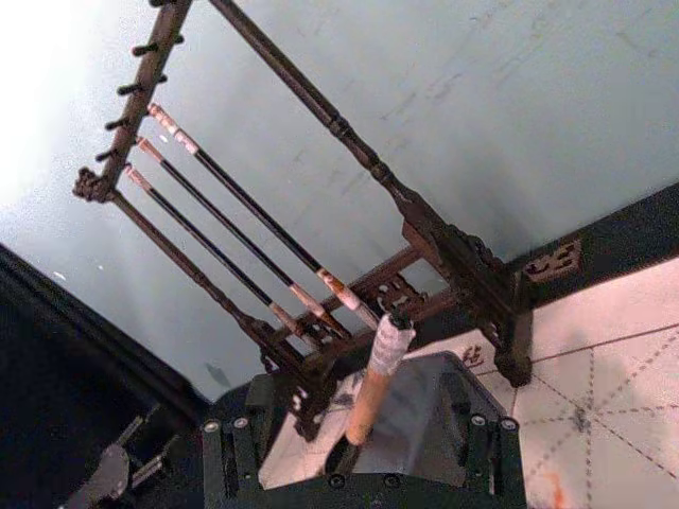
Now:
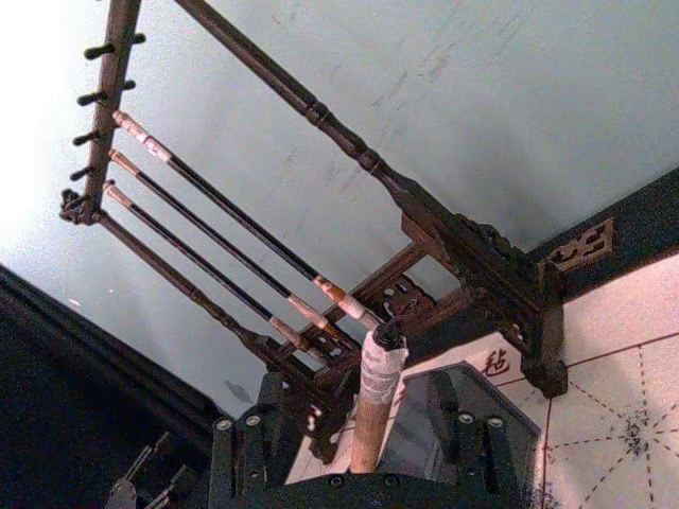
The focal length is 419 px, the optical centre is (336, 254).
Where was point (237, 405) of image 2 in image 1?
[214, 388]
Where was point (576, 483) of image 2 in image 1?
[531, 453]
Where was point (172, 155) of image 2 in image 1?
[199, 148]
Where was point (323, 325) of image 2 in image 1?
[320, 313]
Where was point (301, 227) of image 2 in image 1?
[301, 222]
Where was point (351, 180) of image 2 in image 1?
[353, 184]
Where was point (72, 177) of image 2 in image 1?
[97, 158]
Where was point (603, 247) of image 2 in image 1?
[571, 263]
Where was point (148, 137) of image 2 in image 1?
[178, 129]
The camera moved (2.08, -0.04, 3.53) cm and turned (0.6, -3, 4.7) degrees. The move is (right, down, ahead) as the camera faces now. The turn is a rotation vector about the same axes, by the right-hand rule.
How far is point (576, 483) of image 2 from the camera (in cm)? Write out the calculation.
Match in image 1: (531, 453)
Lens distortion: small
Without the rotation = (531, 453) rotated by (-0.6, 3, -4.7) degrees = (576, 446)
Shift in y = 446 - 483 = -37 px
Pixels from centre = 446 - 254 = 192 px
Depth = (focal length * move down - pixels from centre * move ahead) / shift = (419 * (-0.04) - 192 * 3.53) / (-37) = (-16.76 - 677.76) / (-37) = -694.52 / (-37) = 18.8 cm
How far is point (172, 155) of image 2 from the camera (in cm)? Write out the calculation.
Match in image 1: (199, 148)
Lens distortion: small
Without the rotation = (199, 148) rotated by (-0.6, 3, -4.7) degrees = (215, 165)
Shift in x = 215 - 172 = 43 px
Pixels from centre = 215 - 336 = -121 px
Depth = (focal length * move right - pixels from centre * move ahead) / shift = (419 * 2.08 - (-121) * 3.53) / 43 = (871.52 - (-427.13)) / 43 = 1298.65 / 43 = 30.2 cm
